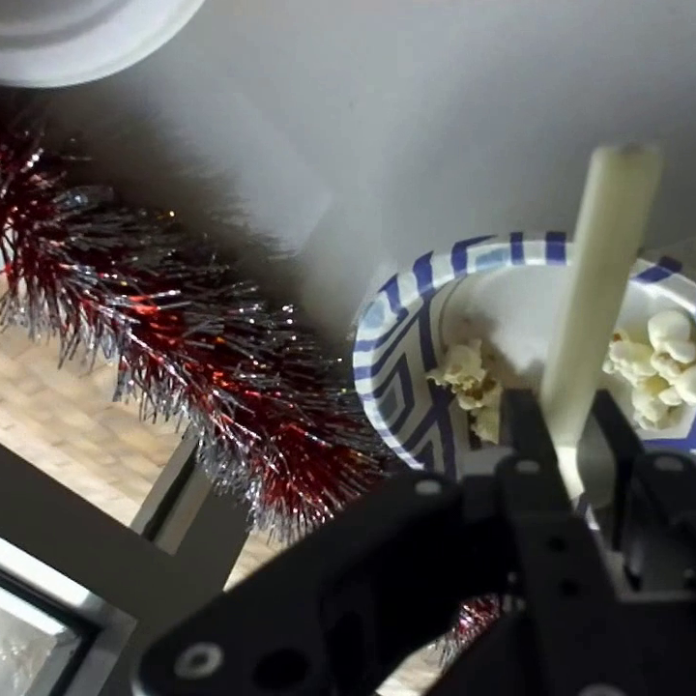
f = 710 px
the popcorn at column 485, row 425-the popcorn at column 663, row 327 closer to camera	the popcorn at column 663, row 327
